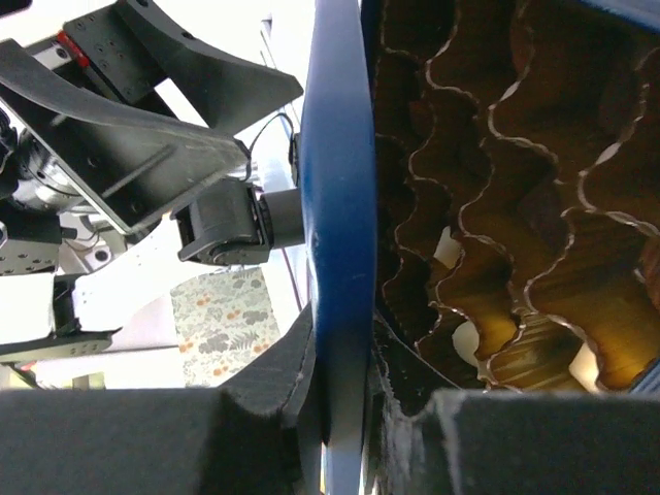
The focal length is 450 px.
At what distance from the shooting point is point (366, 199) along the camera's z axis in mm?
75

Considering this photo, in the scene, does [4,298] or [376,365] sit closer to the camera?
[376,365]

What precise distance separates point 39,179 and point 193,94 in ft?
0.363

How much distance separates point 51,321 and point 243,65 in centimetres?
38.6

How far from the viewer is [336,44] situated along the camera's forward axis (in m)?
0.095

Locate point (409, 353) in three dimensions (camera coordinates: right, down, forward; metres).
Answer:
(0.017, 0.022, 0.093)

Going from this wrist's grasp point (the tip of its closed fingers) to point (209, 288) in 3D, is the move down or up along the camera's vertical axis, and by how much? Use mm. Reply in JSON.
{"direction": "down", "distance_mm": 202}

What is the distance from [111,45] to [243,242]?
8.64 inches

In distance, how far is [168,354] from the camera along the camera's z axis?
2.269 meters

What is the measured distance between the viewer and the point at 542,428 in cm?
3.1

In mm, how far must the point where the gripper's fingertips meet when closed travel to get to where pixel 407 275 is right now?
103

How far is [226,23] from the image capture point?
61.1cm

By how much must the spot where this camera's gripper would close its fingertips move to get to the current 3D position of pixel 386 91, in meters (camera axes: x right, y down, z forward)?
(0.022, -0.094, 0.063)

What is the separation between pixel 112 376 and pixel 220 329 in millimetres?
690

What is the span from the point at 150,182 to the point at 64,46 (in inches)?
3.69

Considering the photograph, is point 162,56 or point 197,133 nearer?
point 197,133

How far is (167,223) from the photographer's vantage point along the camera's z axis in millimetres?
463

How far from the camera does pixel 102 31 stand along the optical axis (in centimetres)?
25.7

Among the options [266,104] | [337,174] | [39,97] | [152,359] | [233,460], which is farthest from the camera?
[152,359]

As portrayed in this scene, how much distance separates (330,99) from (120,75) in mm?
226

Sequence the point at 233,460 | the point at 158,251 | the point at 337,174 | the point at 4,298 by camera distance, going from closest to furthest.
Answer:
1. the point at 233,460
2. the point at 337,174
3. the point at 4,298
4. the point at 158,251

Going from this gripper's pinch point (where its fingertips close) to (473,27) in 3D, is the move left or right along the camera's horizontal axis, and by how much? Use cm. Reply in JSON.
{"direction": "right", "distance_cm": 5.2}

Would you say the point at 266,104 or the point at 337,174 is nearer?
the point at 337,174

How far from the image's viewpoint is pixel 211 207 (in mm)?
441

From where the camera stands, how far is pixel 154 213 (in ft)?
0.778

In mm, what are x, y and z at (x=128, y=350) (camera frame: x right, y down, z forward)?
(-997, 509, 2230)

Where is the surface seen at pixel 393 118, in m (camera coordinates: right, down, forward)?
(0.032, -0.064, 0.221)
